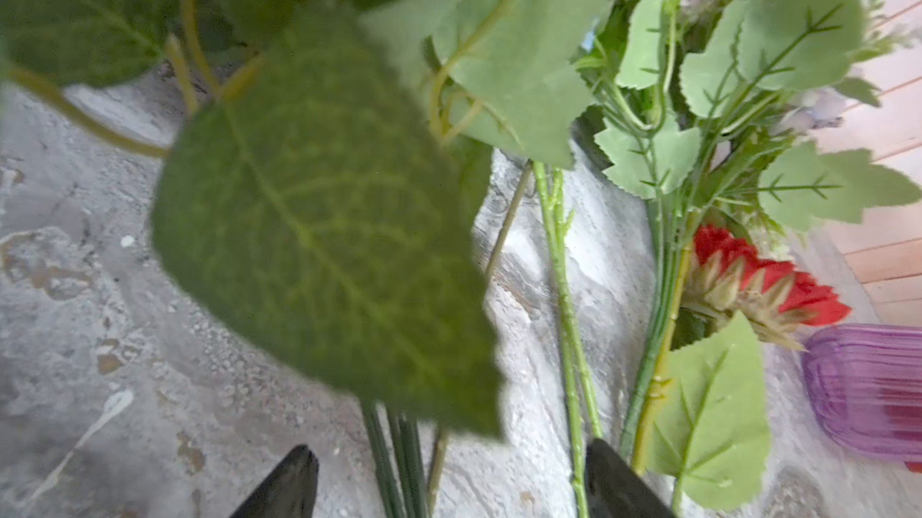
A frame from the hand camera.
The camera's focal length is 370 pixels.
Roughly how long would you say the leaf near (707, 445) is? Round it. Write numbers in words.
ten centimetres
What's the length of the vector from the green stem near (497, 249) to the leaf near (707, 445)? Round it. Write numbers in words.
fifteen centimetres
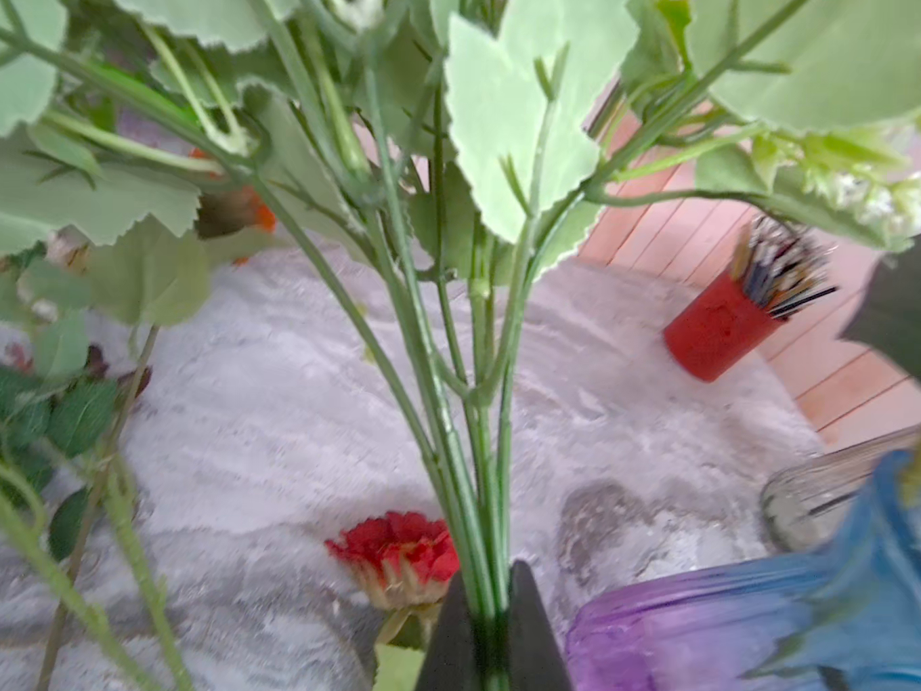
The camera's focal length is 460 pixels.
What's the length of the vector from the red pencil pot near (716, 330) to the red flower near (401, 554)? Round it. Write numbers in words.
forty-seven centimetres
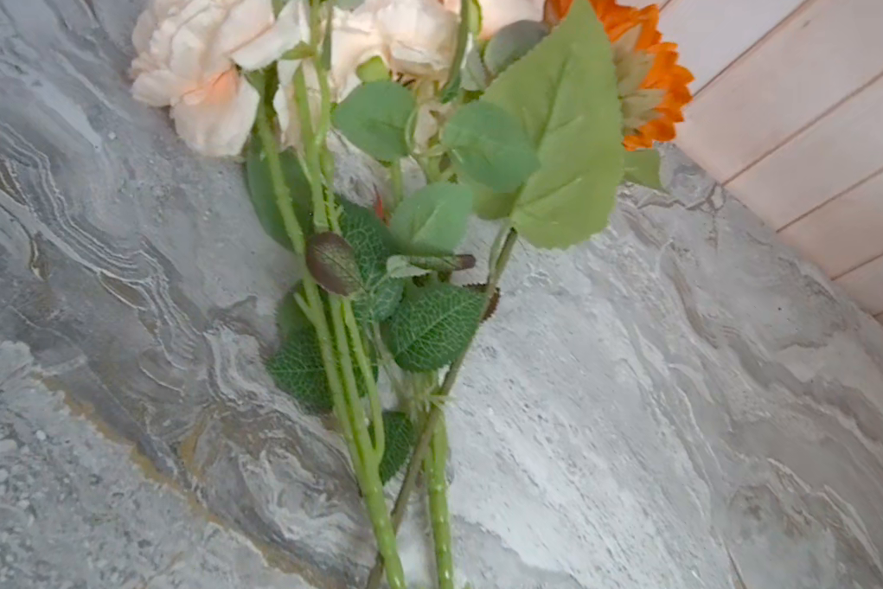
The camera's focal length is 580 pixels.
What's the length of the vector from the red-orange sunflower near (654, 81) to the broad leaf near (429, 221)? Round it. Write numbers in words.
fifteen centimetres
